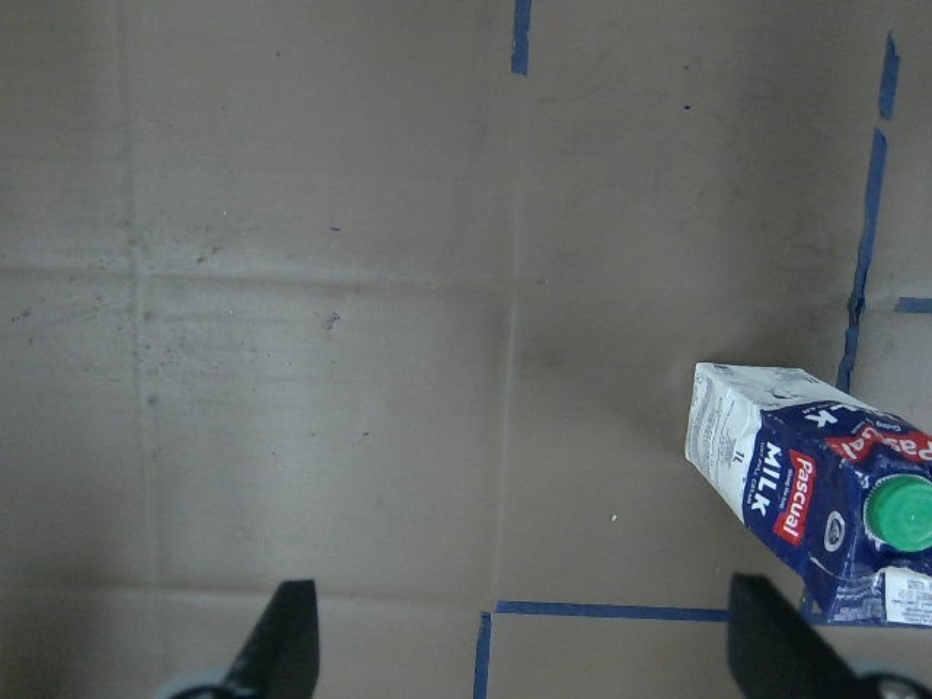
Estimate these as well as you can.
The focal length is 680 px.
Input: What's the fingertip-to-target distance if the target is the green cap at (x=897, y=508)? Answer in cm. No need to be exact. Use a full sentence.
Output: The green cap at (x=897, y=508) lies roughly 21 centimeters from the fingertips.
